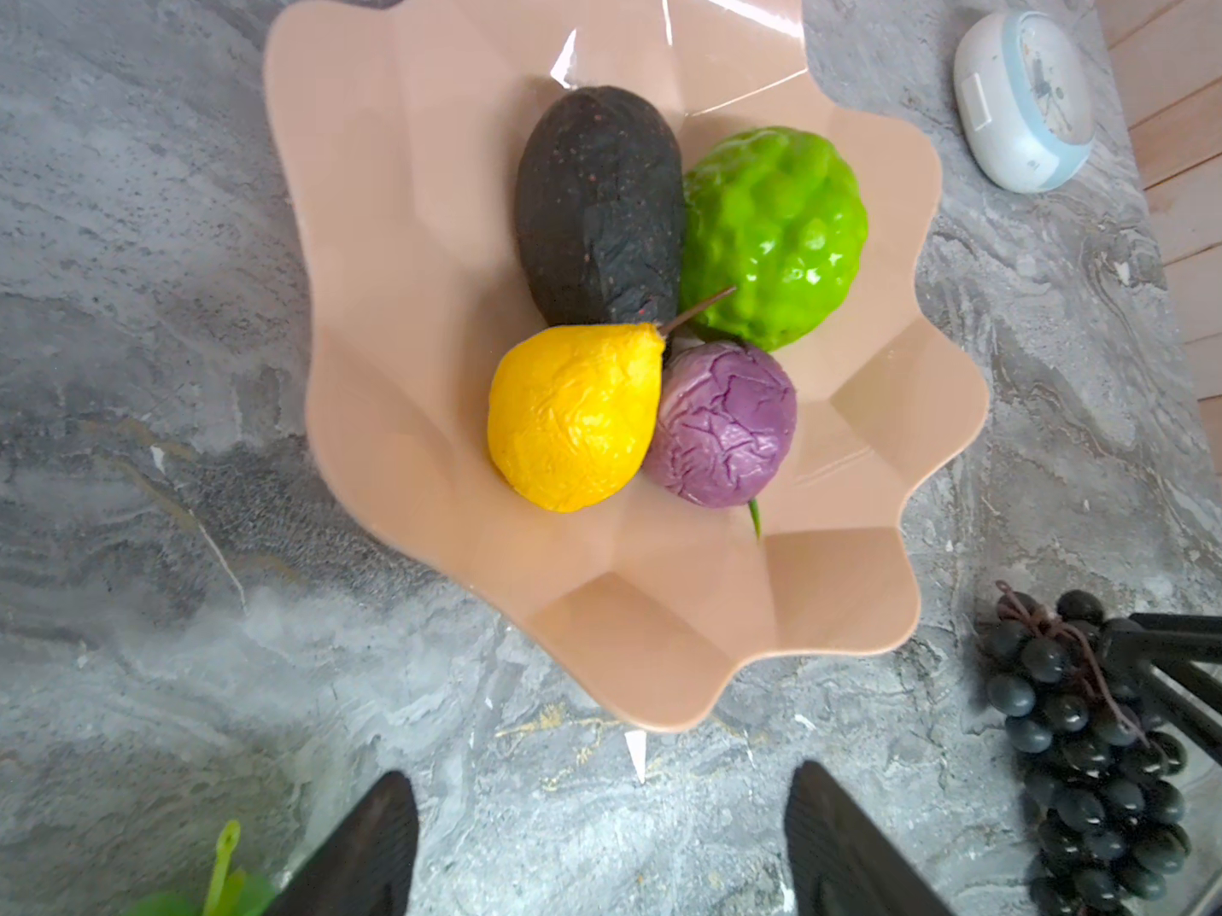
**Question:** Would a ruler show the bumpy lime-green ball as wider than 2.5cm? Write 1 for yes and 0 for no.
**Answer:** 1

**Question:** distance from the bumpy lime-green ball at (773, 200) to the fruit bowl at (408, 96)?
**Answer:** 11.5cm.

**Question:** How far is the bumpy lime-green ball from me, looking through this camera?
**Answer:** 18.2cm.

